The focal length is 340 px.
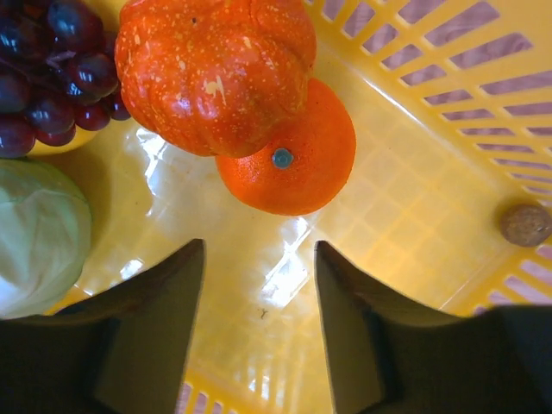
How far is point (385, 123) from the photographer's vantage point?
0.693 ft

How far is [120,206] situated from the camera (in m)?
0.232

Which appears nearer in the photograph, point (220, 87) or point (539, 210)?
point (220, 87)

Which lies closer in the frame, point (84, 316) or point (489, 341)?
point (489, 341)

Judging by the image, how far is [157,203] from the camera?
231 mm

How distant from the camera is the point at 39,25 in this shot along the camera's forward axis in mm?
128

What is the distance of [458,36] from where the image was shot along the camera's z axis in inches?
4.79

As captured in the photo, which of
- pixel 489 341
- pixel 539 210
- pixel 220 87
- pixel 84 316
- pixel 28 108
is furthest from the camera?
pixel 539 210

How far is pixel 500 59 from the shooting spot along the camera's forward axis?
0.385 feet

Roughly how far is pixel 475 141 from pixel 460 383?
18.8 centimetres

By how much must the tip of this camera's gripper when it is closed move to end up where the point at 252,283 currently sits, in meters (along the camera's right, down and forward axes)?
(-0.009, 0.038, 0.095)

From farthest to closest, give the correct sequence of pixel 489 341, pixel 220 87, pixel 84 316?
pixel 220 87 → pixel 84 316 → pixel 489 341

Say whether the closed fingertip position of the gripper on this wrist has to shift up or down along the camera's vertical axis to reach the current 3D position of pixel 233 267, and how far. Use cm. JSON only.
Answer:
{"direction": "down", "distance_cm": 2.6}

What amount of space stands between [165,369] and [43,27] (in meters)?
0.135

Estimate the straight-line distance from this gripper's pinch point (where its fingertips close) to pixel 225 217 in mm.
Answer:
87

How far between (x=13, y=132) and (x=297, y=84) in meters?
0.114

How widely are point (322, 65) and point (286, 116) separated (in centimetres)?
9.2

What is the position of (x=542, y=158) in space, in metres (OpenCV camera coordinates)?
(0.129, -0.022, 0.159)

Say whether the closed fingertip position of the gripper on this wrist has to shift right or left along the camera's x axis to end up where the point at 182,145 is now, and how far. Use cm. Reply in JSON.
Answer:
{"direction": "left", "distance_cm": 3.0}

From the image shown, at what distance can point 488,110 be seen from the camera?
156 millimetres

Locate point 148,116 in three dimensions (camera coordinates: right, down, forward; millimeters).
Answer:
(-48, -34, 127)

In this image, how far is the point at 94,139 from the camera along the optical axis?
22.1 cm

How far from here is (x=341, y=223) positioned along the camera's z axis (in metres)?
0.229

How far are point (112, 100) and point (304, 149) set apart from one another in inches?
3.82

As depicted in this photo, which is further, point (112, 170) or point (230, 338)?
point (230, 338)

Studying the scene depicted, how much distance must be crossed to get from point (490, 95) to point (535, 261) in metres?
0.131

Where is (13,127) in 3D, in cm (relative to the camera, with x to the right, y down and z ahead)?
(-10.3, -3.1, 13.1)
